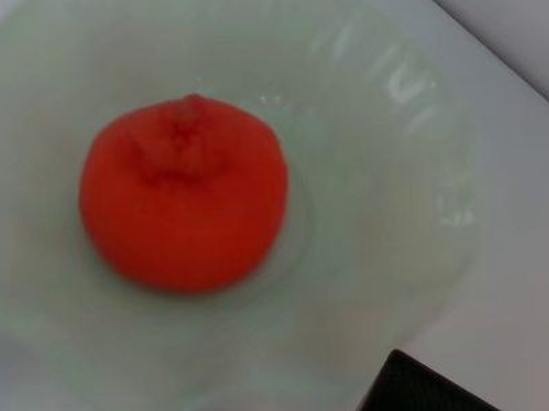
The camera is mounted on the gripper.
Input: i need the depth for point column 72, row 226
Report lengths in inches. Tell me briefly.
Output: The z-distance from the camera to point column 72, row 226 is 13.9in.
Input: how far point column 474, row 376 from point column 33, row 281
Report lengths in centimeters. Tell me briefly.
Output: The distance of point column 474, row 376 from point column 33, row 281 is about 18.8cm.
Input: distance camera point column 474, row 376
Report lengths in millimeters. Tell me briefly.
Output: The camera sees point column 474, row 376 at a depth of 348mm.
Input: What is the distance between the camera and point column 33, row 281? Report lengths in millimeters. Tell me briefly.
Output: Looking through the camera, point column 33, row 281 is about 349mm away.
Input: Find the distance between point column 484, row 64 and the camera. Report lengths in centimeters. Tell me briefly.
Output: In camera coordinates, point column 484, row 64 has a depth of 43.6cm.
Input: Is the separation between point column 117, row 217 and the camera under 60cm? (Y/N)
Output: Y.
